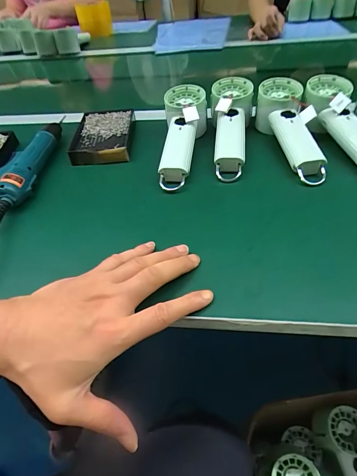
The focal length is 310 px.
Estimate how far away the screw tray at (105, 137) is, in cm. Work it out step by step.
Endpoints: (72, 137), (132, 137)
True size ~ 9.8 cm
Size in the image = 132 - 72 = 60 px
Depth = focal length * true size / size in the image = 310 * 9.8 / 60 = 50.6 cm
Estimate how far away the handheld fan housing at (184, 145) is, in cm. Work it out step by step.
Endpoints: (187, 84), (177, 190)
True size ~ 15.6 cm
Size in the image = sqrt((187 - 177)**2 + (190 - 84)**2) = 106 px
Depth = focal length * true size / size in the image = 310 * 15.6 / 106 = 45.6 cm
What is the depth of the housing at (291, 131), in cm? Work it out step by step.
Endpoints: (282, 77), (306, 185)
True size ~ 15.4 cm
Size in the image = sqrt((306 - 282)**2 + (185 - 77)**2) = 111 px
Depth = focal length * true size / size in the image = 310 * 15.4 / 111 = 43.0 cm
